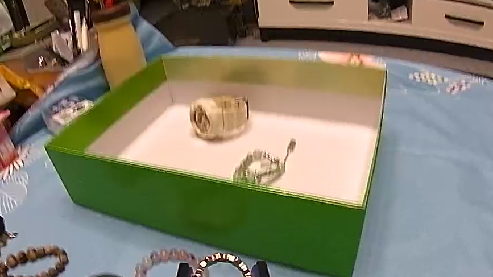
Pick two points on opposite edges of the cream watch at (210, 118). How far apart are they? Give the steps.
Real size ≈ 6.7 cm
Endpoints: (189, 118), (249, 118)
Size in pixels = 249 − 189 = 60 px
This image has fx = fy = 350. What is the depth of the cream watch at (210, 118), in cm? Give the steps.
Depth = focal length × real size ÷ size in pixels = 350 × 6.7 ÷ 60 = 39.1 cm
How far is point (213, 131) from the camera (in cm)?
37.4
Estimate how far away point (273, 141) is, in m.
0.369
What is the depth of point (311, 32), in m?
1.772
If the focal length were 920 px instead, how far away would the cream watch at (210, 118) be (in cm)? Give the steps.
Depth = focal length × real size ÷ size in pixels = 920 × 6.7 ÷ 60 = 102.7 cm
